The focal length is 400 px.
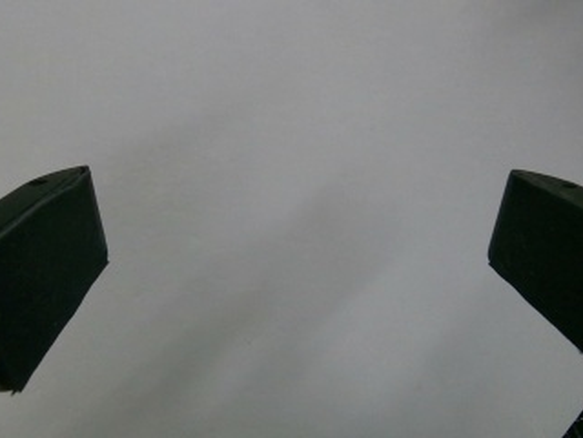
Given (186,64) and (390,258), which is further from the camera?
(186,64)

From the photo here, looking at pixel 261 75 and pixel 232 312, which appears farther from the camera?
pixel 261 75

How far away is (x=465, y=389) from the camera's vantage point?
0.516ft

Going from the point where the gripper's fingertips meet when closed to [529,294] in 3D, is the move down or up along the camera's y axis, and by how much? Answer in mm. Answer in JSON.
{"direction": "down", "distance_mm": 21}

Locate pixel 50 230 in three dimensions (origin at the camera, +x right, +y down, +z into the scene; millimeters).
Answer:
(-43, 2, 68)

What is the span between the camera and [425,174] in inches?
7.81

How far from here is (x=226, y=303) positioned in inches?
6.29

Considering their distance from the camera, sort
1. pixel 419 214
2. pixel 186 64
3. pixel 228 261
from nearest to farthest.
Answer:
pixel 228 261 → pixel 419 214 → pixel 186 64

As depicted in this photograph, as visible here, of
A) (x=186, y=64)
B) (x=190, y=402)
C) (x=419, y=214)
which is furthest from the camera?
(x=186, y=64)

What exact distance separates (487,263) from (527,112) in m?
0.100

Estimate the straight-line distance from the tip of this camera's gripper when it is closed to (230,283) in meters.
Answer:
0.069

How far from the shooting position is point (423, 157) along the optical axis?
0.203 meters

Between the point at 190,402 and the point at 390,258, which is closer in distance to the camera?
the point at 190,402

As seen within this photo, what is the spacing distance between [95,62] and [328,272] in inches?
6.39

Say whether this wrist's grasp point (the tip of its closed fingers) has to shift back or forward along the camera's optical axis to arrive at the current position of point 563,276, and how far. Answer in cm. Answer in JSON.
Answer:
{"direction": "back", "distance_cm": 3.2}

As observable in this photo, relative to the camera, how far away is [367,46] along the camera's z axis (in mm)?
231

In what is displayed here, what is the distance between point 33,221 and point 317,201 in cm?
13.3

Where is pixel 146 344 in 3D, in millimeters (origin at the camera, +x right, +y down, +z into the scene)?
(-56, 48, 149)

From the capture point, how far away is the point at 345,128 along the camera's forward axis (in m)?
0.205

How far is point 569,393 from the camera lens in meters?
0.161

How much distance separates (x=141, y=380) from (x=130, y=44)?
17.2cm

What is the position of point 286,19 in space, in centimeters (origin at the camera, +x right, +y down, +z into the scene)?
(-0.3, -11.8, 23.3)

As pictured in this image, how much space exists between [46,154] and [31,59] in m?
0.062

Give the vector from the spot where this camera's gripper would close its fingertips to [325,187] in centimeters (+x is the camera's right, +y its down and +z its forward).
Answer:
(1.6, -1.1, 8.1)

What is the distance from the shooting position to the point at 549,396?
6.29 inches

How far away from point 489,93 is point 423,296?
12.9 cm

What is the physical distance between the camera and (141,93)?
0.199 m
